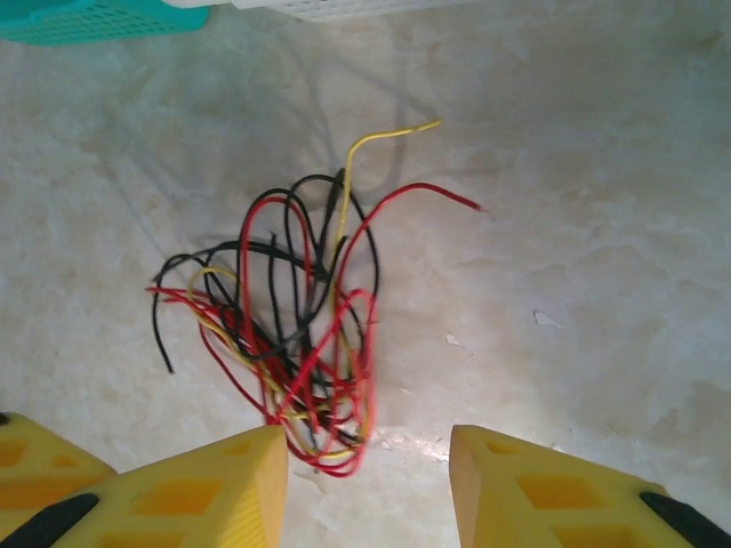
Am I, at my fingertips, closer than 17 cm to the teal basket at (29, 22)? No
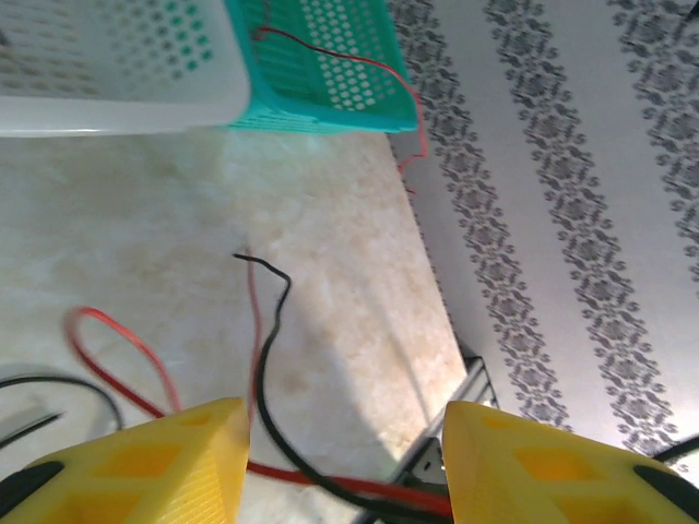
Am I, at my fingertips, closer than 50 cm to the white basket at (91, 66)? Yes
